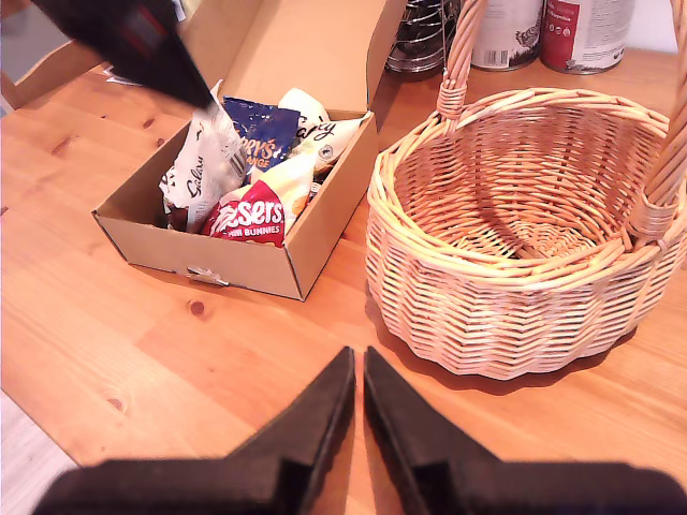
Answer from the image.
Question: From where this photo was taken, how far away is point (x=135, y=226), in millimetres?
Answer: 419 mm

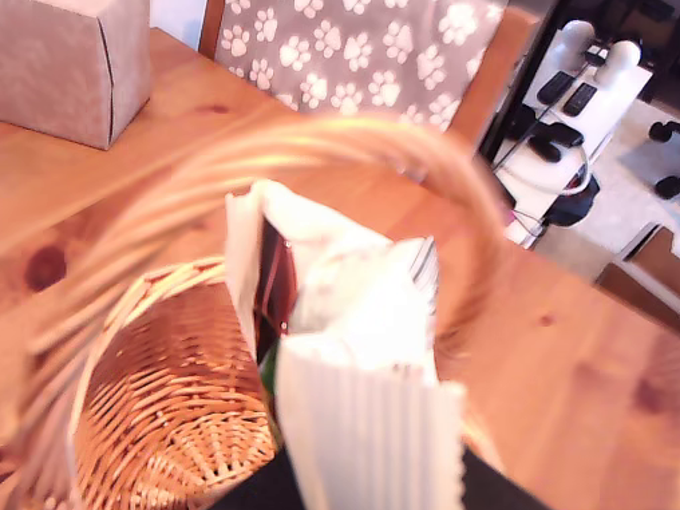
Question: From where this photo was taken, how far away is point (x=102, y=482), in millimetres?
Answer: 306 mm

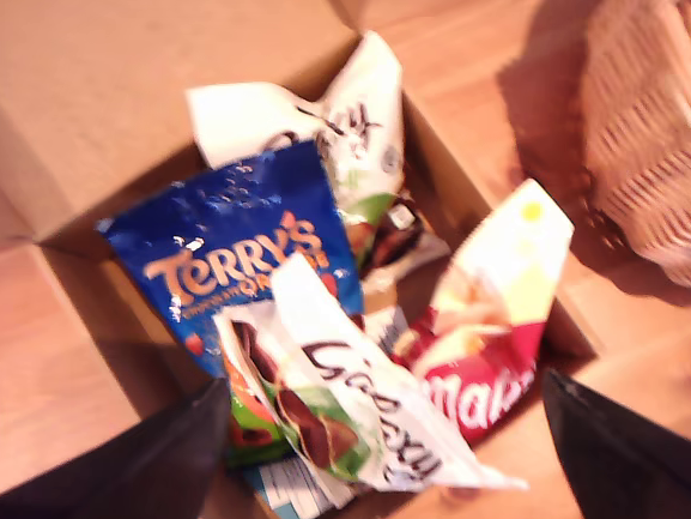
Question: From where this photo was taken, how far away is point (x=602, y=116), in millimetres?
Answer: 281 mm

